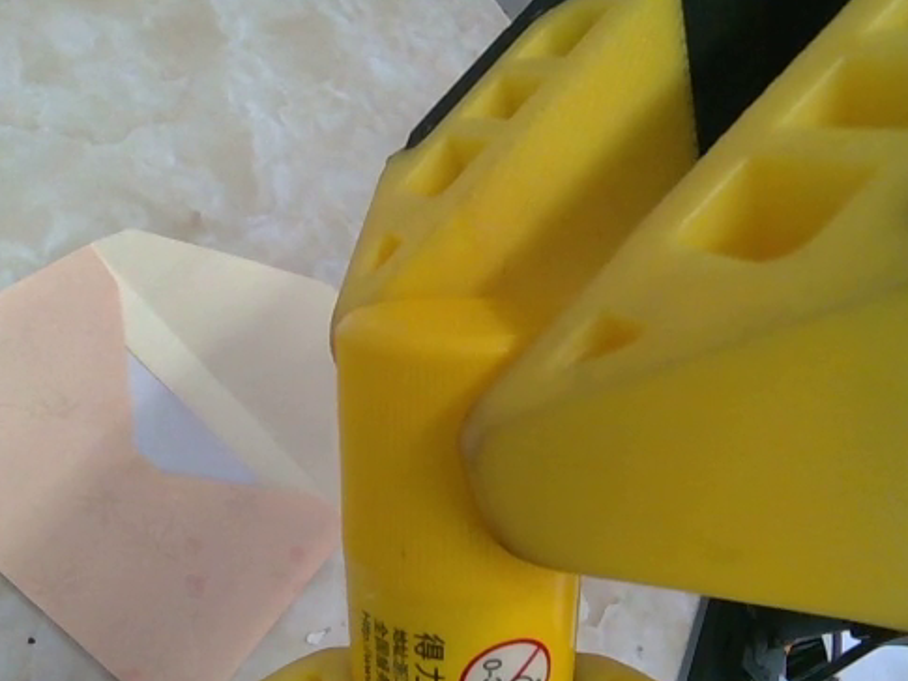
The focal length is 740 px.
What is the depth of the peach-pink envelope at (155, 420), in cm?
28.5
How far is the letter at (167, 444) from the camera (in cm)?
30.1
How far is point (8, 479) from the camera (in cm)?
25.0
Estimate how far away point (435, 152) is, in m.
0.090
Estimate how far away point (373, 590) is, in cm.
7.3
